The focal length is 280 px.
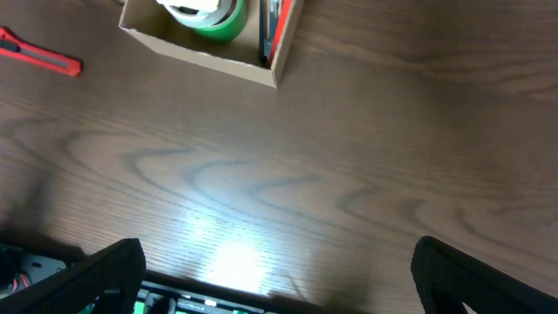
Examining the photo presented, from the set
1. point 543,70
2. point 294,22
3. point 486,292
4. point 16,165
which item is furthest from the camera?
point 16,165

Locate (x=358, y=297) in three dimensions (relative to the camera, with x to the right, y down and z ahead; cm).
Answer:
(12.4, 21.5, 42.5)

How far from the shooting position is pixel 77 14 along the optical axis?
0.428m

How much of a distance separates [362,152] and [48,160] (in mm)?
485

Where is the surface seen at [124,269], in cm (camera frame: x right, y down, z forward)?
(-4.6, 3.4, 8.4)

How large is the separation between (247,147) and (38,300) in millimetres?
366

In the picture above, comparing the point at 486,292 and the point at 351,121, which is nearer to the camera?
the point at 486,292

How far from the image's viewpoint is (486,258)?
16.29 inches

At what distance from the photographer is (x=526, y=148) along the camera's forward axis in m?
0.406

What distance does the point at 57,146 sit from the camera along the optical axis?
1.435ft

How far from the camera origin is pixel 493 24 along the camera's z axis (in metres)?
0.403

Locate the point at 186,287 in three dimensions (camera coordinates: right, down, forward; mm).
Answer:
(-140, 204, 436)

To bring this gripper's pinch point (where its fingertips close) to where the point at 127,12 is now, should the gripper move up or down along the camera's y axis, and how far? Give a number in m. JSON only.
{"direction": "up", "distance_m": 0.201}

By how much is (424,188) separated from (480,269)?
1.261 ft

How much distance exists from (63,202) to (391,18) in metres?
0.573

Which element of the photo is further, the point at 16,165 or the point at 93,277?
the point at 16,165

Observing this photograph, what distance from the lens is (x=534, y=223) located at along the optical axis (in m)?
0.409

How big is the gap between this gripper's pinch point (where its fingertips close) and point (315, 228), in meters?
0.343

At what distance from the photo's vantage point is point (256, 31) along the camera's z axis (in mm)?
418

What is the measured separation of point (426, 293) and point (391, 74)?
38.2cm

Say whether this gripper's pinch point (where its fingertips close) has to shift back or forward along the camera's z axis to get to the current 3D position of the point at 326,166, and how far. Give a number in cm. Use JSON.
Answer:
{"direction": "forward", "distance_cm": 32.5}

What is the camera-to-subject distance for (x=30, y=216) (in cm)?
44.4

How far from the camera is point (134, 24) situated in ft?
1.127

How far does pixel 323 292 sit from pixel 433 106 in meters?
0.321

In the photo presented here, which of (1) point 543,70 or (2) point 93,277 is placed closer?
(2) point 93,277

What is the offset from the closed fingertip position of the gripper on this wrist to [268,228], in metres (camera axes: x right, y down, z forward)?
(-0.012, 0.074, 0.333)

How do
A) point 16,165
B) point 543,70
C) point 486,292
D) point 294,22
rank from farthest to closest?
point 16,165 → point 543,70 → point 294,22 → point 486,292
